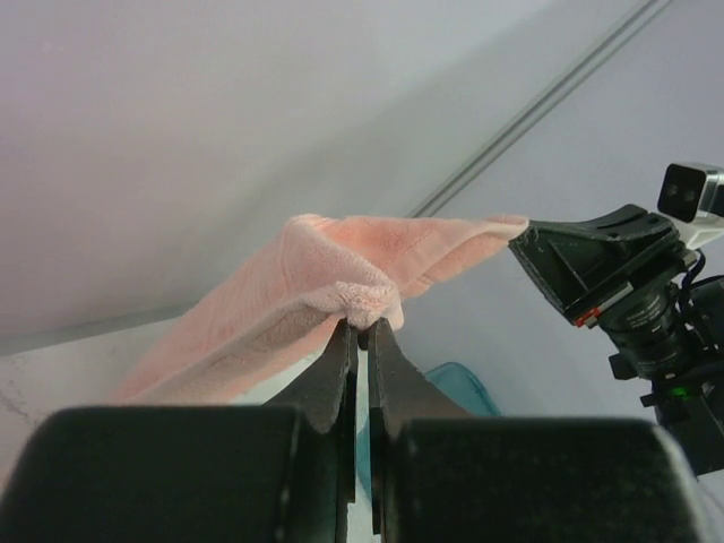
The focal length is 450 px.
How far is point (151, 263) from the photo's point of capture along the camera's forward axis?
497 millimetres

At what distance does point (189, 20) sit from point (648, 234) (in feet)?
1.146

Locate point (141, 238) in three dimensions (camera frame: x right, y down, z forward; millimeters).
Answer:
(-231, -36, 449)

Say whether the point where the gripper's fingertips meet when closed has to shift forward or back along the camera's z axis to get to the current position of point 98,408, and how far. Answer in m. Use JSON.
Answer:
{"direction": "back", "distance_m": 0.115}

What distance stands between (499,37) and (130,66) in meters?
0.417

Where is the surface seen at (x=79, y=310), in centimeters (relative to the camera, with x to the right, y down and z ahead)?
(-32.5, 4.2, 49.3)

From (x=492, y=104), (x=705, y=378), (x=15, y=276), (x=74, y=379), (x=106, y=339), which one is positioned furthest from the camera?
(x=492, y=104)

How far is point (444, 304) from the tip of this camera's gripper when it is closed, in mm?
775

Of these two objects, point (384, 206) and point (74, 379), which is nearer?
point (74, 379)

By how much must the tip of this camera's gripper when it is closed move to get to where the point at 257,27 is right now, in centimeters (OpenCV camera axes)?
(-7.9, -19.7, 17.0)

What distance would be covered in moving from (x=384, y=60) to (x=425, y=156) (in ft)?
0.877

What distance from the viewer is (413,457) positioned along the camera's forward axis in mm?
33

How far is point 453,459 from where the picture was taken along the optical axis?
1.23 inches

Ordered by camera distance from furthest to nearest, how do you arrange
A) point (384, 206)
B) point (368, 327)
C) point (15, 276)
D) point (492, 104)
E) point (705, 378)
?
point (384, 206)
point (492, 104)
point (15, 276)
point (705, 378)
point (368, 327)

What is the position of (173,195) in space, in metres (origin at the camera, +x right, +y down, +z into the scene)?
(-0.186, -0.075, 0.421)

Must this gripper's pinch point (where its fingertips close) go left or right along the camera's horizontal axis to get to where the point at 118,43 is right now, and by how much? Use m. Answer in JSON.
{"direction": "left", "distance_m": 0.153}

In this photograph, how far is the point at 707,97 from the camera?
0.644 meters

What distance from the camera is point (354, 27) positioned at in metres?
0.375

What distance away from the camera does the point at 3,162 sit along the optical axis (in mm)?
294

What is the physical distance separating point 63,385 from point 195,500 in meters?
0.556

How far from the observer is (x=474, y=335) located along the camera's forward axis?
881 mm

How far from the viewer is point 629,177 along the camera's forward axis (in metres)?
0.708

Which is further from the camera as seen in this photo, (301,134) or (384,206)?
(384,206)

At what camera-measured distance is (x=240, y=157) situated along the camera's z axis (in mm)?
433

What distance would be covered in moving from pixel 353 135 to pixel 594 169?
44.9 centimetres

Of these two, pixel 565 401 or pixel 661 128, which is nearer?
pixel 661 128

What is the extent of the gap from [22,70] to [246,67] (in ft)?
0.476
